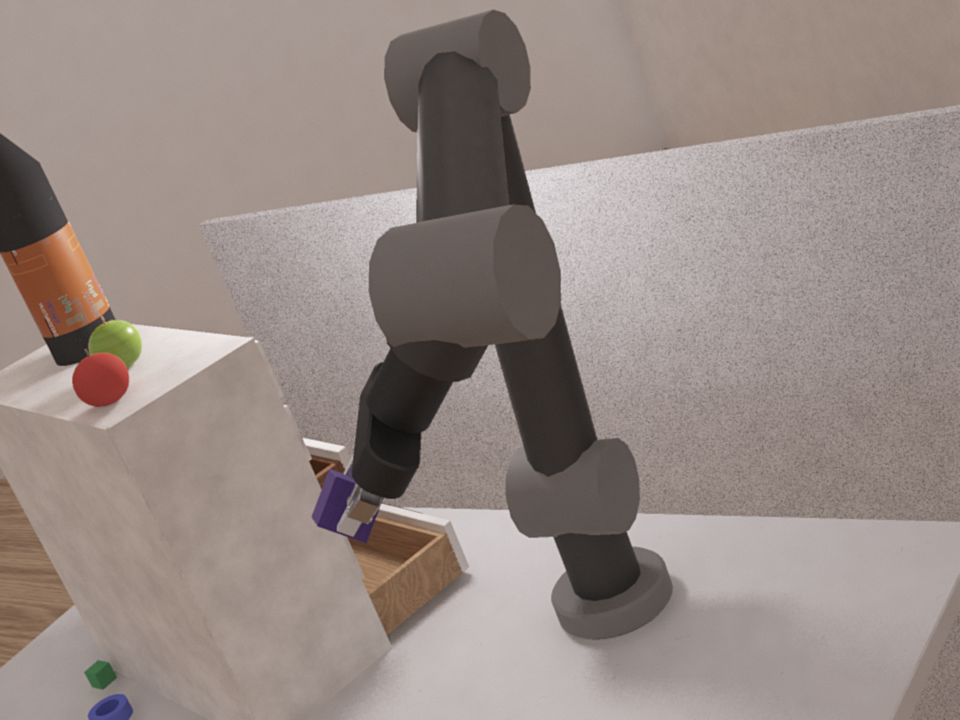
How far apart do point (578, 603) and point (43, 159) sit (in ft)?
11.339

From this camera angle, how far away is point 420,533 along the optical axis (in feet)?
6.096

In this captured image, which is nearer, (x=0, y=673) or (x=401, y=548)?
(x=401, y=548)

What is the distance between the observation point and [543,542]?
1865mm

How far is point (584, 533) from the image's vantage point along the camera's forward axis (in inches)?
62.92

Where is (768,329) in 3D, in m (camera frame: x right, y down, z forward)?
(0.383, -0.040, 1.920)

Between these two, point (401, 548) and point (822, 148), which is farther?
point (401, 548)

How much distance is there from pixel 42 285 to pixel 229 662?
499mm

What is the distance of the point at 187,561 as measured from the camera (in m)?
1.572

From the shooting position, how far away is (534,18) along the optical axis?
17.088ft

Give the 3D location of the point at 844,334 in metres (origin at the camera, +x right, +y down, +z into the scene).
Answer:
(0.469, -0.033, 1.861)

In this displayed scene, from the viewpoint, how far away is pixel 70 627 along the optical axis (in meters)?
2.115

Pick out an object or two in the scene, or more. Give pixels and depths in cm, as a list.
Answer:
- cube [100,674]: 191.3 cm

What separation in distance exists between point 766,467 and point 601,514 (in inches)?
21.92

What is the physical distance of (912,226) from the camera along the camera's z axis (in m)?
1.734

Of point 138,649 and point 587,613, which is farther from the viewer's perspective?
point 138,649

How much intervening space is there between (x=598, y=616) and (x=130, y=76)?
3522 millimetres

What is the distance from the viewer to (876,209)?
68.83 inches
